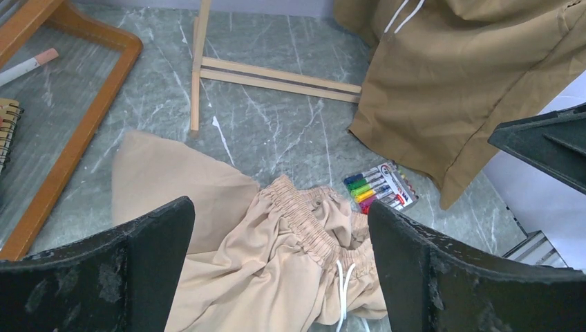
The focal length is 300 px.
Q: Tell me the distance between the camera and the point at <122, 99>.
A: 18.4 in.
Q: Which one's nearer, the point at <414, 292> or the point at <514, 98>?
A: The point at <414, 292>.
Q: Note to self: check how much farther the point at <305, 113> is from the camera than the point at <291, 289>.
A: 8.9 in.
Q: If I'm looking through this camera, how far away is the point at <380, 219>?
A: 5.0 in.
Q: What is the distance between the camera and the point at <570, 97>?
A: 24.0 in.
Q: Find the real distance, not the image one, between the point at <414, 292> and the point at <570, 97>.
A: 30.3 in.
